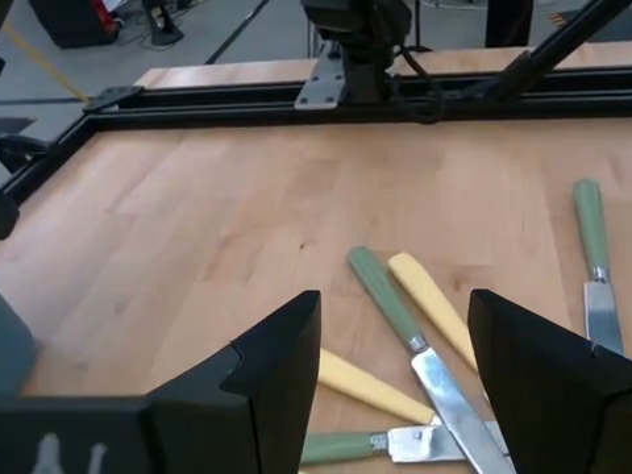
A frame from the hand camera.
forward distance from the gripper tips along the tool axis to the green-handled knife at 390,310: 0.164 m
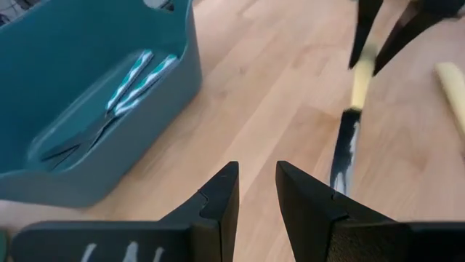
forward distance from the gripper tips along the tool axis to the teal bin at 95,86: 0.261 m
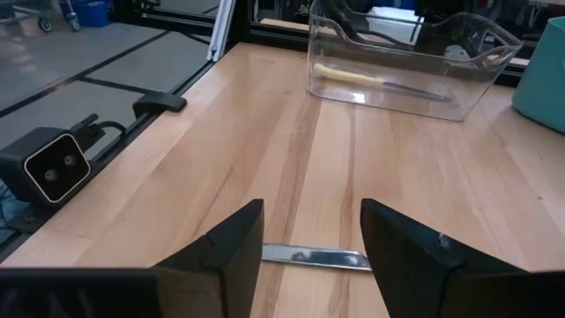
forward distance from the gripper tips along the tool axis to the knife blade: 0.076 m
